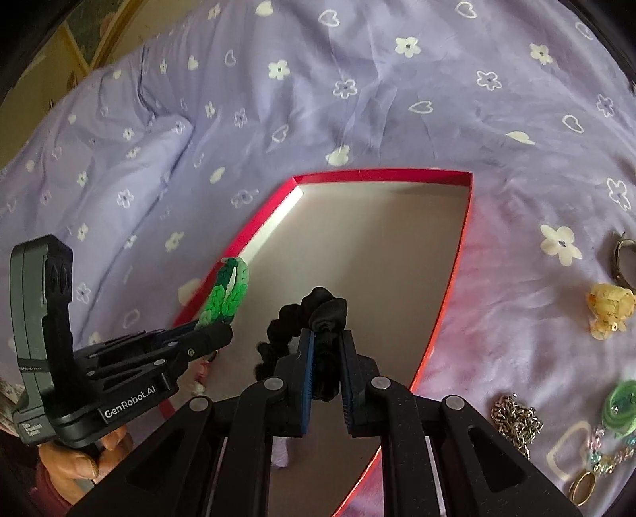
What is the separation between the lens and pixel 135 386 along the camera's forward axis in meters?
0.080

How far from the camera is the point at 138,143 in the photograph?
1.514ft

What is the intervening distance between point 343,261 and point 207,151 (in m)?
0.482

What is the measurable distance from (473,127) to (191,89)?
25.14 inches

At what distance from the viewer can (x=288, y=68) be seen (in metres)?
0.334

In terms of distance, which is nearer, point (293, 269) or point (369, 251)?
point (369, 251)

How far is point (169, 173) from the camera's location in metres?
0.526

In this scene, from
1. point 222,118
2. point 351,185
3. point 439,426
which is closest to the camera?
point 439,426

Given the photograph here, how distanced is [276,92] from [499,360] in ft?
1.669

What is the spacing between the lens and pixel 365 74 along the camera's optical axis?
0.305 metres

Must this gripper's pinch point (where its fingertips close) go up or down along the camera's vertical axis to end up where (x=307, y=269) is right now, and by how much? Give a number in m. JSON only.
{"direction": "up", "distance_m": 0.040}

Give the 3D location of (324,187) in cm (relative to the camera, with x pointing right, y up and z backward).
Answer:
(0.2, 9.9, -27.2)

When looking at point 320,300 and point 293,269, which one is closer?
point 320,300

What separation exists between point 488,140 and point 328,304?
0.254 m

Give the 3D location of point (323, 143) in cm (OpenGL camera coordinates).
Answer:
(0.1, 19.4, -33.2)

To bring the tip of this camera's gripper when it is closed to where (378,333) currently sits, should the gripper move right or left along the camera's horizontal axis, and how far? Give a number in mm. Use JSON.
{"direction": "right", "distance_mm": 35}

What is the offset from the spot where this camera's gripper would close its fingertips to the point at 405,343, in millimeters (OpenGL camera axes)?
(49, -6, -9)

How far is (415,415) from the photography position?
0.193ft

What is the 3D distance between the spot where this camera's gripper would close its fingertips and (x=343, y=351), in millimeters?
28

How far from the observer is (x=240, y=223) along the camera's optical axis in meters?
0.294

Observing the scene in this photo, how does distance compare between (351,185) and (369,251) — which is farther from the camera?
(351,185)

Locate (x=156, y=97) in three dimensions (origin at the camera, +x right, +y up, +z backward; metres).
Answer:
(-0.514, 0.542, -0.470)

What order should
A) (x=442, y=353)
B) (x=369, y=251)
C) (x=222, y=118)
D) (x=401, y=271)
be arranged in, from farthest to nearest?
(x=222, y=118), (x=369, y=251), (x=401, y=271), (x=442, y=353)

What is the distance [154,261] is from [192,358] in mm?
293

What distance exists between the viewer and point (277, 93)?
1.206ft

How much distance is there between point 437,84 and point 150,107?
0.815 metres

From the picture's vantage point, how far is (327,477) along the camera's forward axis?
0.101 m
